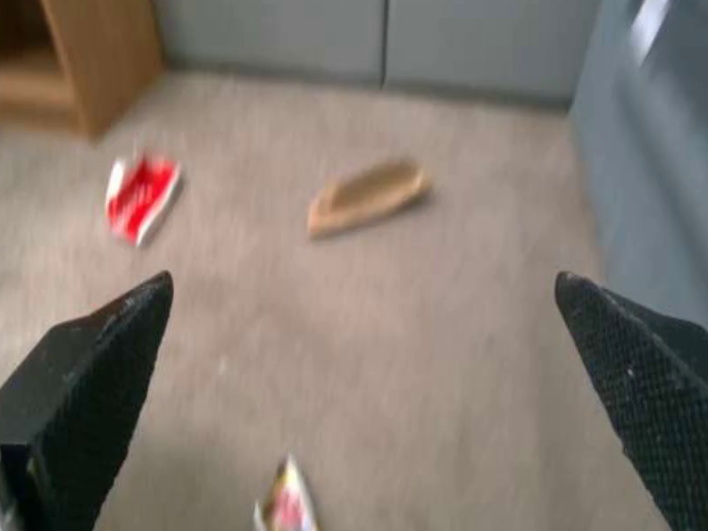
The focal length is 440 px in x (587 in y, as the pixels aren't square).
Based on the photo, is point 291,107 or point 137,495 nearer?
point 137,495

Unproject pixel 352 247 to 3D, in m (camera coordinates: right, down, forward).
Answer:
(-0.004, -0.020, 0.679)

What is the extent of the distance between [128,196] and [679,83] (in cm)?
74.2

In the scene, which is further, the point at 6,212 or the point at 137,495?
the point at 6,212

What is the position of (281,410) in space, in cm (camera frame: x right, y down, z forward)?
(-8.3, 12.5, 49.2)

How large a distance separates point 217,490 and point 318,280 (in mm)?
268

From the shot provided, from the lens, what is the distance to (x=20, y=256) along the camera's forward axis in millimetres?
652

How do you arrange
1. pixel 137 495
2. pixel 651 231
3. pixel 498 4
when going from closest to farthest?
pixel 137 495 < pixel 651 231 < pixel 498 4

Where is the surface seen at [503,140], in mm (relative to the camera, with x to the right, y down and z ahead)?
(296, -186, 891)

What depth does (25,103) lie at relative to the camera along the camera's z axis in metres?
0.890

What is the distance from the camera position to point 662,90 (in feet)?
1.638

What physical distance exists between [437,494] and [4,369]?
53.7 centimetres

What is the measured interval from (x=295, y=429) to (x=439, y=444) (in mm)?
157

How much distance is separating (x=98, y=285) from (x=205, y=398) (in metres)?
0.250

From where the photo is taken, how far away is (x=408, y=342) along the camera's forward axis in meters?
0.561

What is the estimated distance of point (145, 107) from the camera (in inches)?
37.50

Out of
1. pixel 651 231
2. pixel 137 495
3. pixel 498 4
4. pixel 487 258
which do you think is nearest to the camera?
pixel 137 495

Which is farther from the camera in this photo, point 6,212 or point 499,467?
point 6,212

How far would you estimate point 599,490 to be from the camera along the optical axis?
1.462ft

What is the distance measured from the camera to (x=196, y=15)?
104.1cm

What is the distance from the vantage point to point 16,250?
662 mm

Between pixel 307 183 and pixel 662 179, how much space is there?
0.512 m

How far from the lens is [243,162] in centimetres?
82.1
